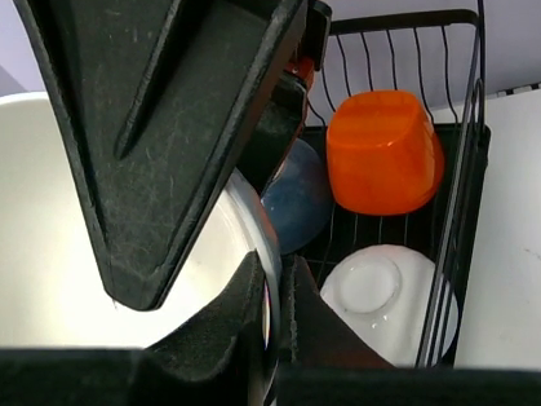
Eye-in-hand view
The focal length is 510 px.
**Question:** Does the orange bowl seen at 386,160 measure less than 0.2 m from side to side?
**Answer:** yes

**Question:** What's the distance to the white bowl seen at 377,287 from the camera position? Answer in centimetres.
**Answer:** Somewhere near 38.6 cm.

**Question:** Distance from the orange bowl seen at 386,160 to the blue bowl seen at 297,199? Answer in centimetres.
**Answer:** Roughly 10.2 cm in a straight line.

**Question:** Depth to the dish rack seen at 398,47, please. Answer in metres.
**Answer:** That's 0.564 m.

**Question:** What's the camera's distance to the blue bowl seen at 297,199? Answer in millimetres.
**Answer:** 501 mm from the camera.

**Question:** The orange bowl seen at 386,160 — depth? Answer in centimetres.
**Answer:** Looks like 44.6 cm.

